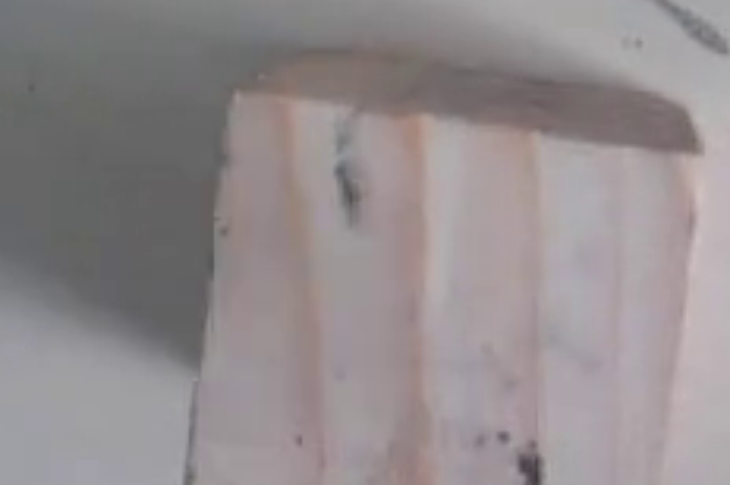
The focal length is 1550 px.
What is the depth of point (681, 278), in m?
0.15
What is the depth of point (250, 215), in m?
0.16
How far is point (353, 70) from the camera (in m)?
0.19
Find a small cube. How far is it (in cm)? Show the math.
Pixel: (438, 366)
Opposite edges: (212, 300), (676, 367)
Size in pixels = √((676 - 212)² + (367 - 300)²) = 469 px
Actual size ≈ 4.8 cm
Depth = focal length × actual size / size in pixels = 1550 × 4.8 / 469 = 15.9 cm
